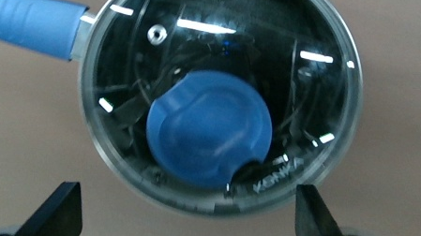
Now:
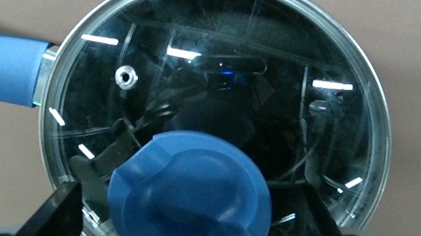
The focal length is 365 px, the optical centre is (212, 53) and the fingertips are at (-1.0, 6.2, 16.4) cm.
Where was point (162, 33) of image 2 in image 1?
[177, 5]
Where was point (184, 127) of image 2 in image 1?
[208, 69]
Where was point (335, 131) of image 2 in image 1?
[317, 94]
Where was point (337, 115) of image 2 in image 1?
[319, 81]
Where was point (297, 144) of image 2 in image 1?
[286, 104]
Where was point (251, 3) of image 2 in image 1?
out of view
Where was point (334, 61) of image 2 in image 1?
[320, 34]
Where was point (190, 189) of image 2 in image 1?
[210, 117]
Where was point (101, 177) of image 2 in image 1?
[119, 125]
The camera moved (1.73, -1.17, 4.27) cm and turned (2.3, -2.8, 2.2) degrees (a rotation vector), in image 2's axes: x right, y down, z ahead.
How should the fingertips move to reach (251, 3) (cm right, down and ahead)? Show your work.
Same point in image 1: out of view, so can't triangulate
Estimated depth ~ 16.5 cm
Right of the camera = (x - centre x) * depth / focal length = (251 - 212) * 16.5 / 365 = 1.8 cm
Down from the camera = (y - centre y) * depth / focal length = (3 - 53) * 16.5 / 365 = -2.3 cm
Offset = (right, down, depth) - fingertips = (1.8, -2.3, 16.5) - (-1.0, 6.2, 16.4) = (2.8, -8.5, 0.1) cm
Between the fingers? no
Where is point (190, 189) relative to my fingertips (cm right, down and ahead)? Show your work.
Same point in image 1: (210, 117)
Lens distortion: small
With the camera's turn undone = (210, 117) rotated by (-2.3, 2.8, -2.2) degrees = (231, 132)
Disparity in y = 132 - 189 = -57 px
Pixels from centre = 132 - 53 = 79 px
Depth = (focal length * move down - pixels from centre * move ahead) / disparity = (365 * (-1.17) - 79 * 4.27) / (-57) = (-427.05 - 337.33) / (-57) = -764.38 / (-57) = 13.4 cm
Right of the camera = (x - centre x) * depth / focal length = (190 - 212) * 13.4 / 365 = -0.8 cm
Down from the camera = (y - centre y) * depth / focal length = (189 - 53) * 13.4 / 365 = 5.0 cm
Offset = (right, down, depth) - fingertips = (-0.8, 5.0, 13.4) - (-1.0, 6.2, 16.4) = (0.2, -1.2, -3.0) cm
Between the fingers? maybe
